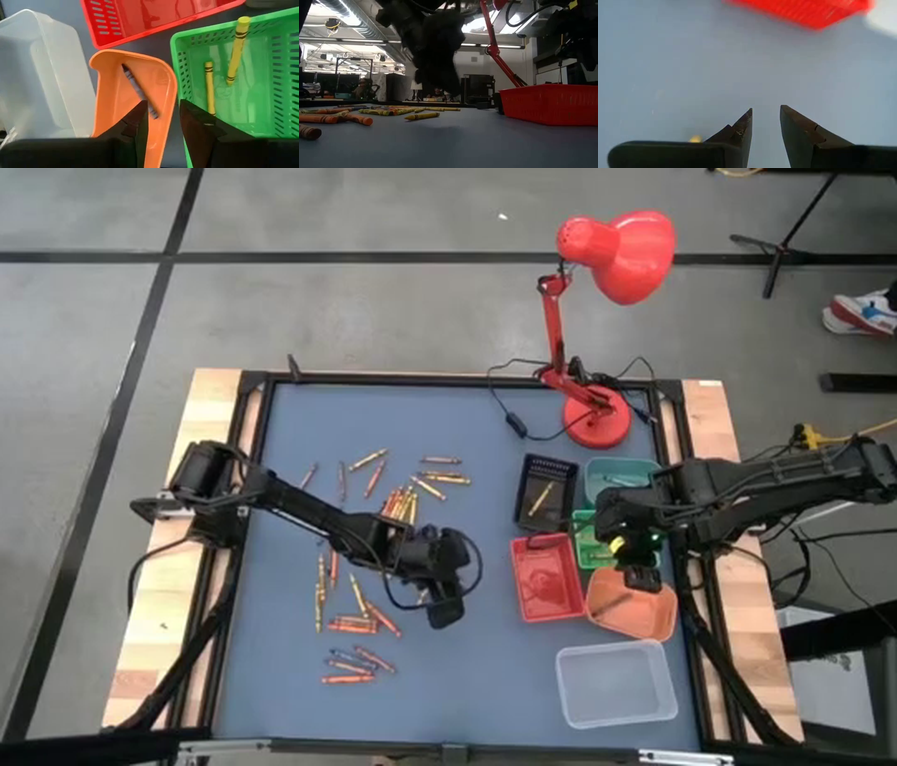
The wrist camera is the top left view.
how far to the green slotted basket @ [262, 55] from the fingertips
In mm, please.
It measures 143 mm.
